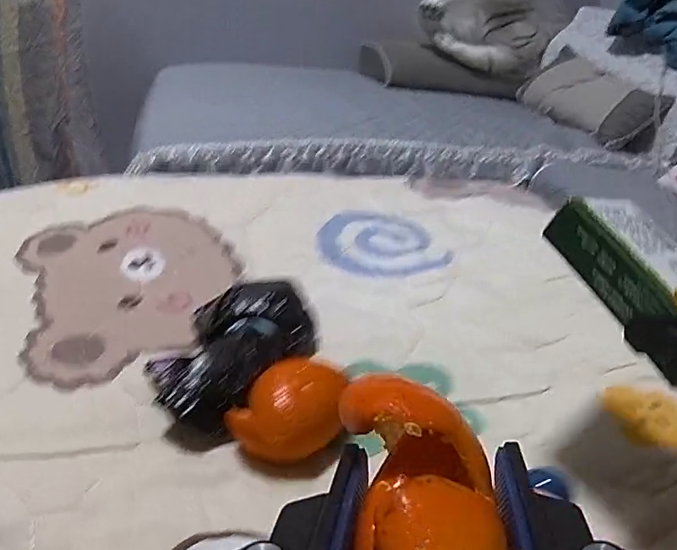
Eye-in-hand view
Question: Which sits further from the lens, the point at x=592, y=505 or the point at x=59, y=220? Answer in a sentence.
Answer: The point at x=59, y=220 is further.

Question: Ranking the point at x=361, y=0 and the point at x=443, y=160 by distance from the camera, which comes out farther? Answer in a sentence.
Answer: The point at x=361, y=0 is farther.

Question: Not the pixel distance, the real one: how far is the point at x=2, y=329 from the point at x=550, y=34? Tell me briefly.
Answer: Just about 218.8 centimetres.

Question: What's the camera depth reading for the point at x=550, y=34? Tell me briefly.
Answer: 189.2 centimetres.

